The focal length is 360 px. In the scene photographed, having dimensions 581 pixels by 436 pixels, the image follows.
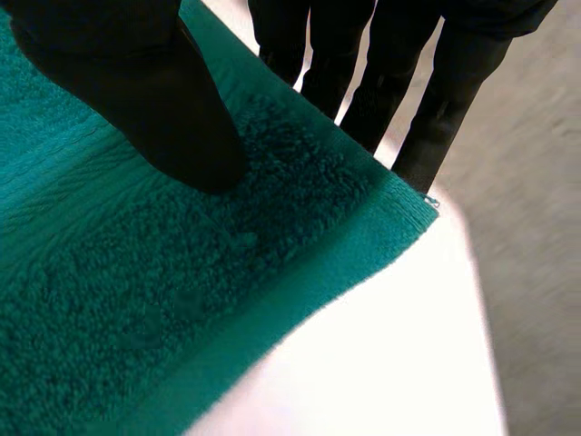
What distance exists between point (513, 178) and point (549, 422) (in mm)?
652

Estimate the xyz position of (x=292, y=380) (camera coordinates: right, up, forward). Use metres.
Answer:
(0.003, -0.100, 0.215)

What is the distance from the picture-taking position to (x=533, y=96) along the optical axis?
1.874 ft

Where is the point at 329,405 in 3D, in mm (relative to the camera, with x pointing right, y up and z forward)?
(26, -117, 219)

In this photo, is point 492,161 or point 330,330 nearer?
point 330,330

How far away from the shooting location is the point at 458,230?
1.986 feet

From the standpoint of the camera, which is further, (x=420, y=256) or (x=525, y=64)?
(x=525, y=64)

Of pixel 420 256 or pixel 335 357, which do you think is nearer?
pixel 335 357

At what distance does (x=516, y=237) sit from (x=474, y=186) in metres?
0.133

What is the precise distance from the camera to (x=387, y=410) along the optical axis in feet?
0.809

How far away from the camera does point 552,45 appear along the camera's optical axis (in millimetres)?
534

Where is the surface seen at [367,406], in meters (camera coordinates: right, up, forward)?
(0.053, -0.128, 0.237)

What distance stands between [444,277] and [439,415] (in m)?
0.194

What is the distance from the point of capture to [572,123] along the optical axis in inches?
22.43

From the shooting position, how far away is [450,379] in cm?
31.3

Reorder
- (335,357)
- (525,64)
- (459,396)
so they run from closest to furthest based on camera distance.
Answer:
(335,357) < (459,396) < (525,64)

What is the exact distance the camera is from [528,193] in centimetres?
63.8

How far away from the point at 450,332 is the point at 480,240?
415 millimetres

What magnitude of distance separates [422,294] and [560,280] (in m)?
0.502

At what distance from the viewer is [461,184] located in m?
0.672

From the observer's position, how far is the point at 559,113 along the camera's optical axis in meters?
0.569

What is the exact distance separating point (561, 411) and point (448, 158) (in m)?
0.682

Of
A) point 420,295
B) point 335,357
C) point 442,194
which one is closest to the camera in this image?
point 335,357
